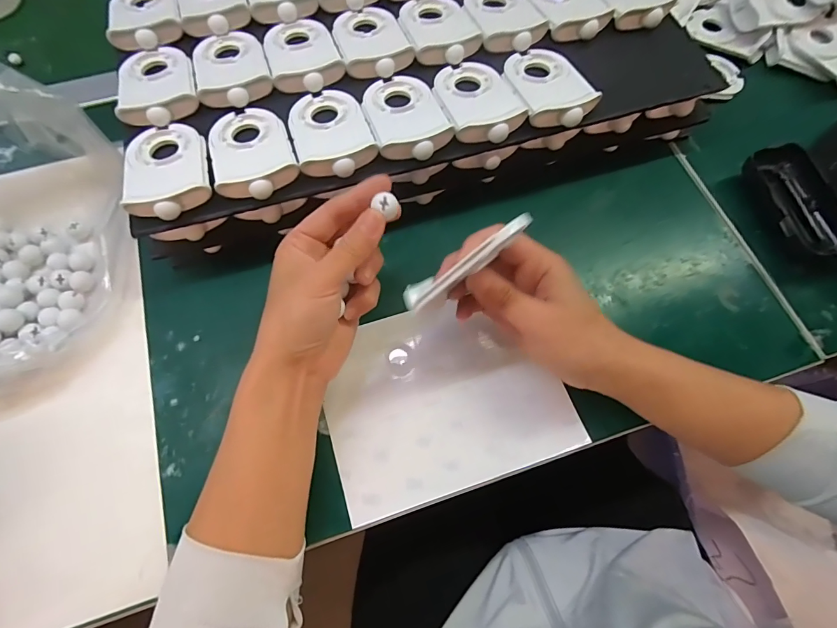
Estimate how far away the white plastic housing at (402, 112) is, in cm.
32.4
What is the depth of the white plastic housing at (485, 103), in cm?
33.0
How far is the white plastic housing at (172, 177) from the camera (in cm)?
30.4
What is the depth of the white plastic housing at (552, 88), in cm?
33.6
